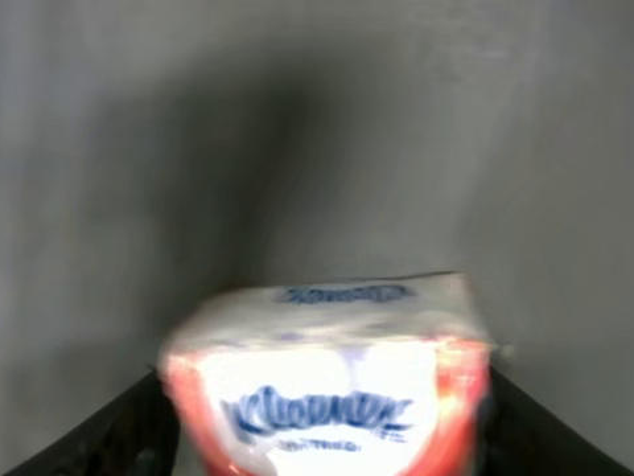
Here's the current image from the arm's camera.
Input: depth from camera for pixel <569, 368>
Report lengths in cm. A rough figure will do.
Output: 9cm
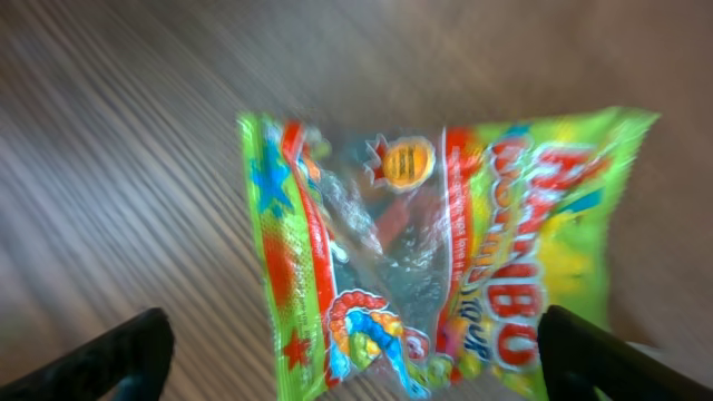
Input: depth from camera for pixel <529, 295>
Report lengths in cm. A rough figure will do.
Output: 17cm
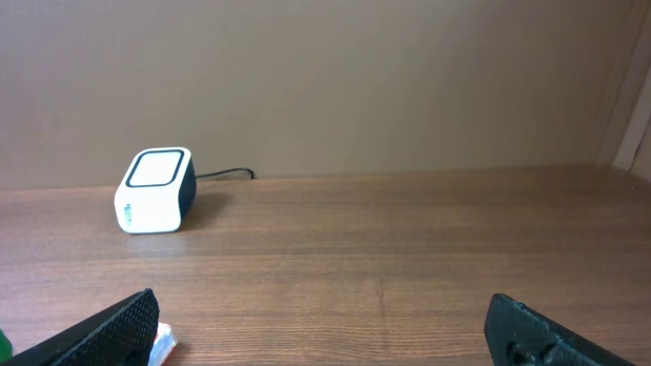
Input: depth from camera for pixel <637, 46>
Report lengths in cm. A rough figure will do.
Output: 54cm
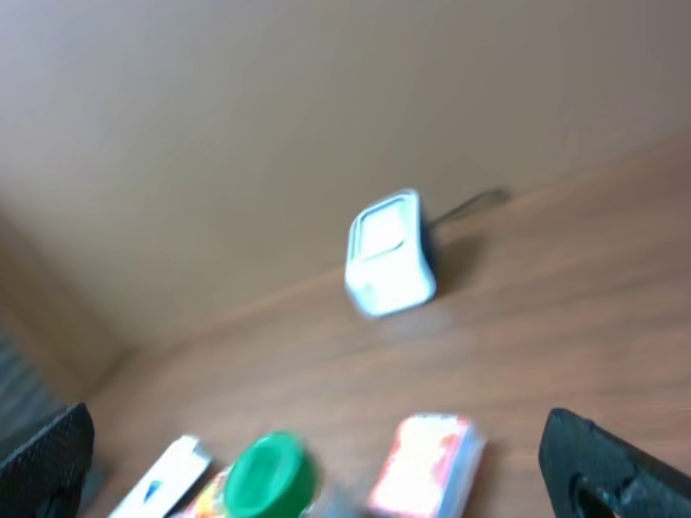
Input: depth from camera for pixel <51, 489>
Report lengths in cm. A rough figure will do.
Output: 8cm
